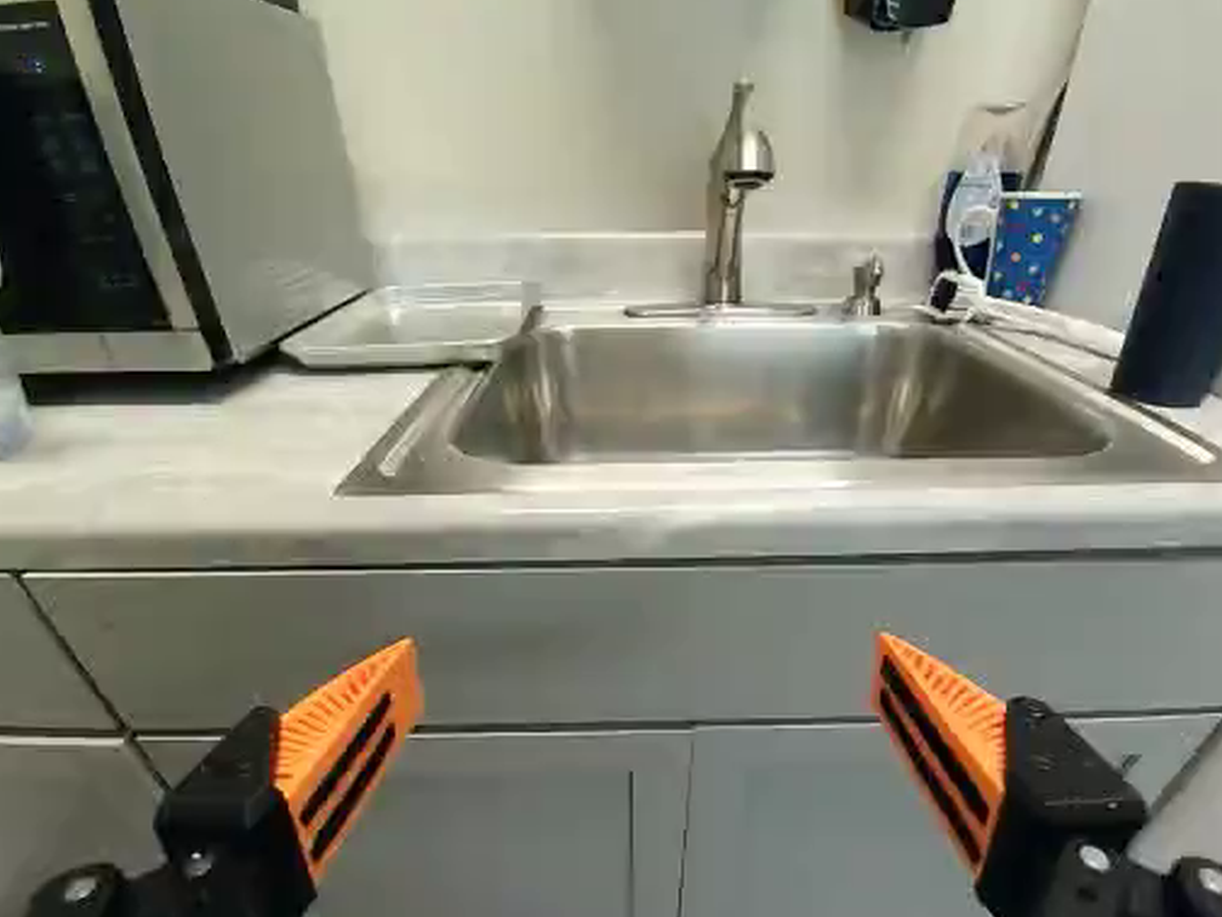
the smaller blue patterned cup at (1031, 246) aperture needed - 3.2 inches
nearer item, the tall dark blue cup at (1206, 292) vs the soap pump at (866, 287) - the tall dark blue cup
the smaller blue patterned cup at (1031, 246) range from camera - 27.1 inches
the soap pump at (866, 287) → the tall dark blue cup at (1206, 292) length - 15.0 inches
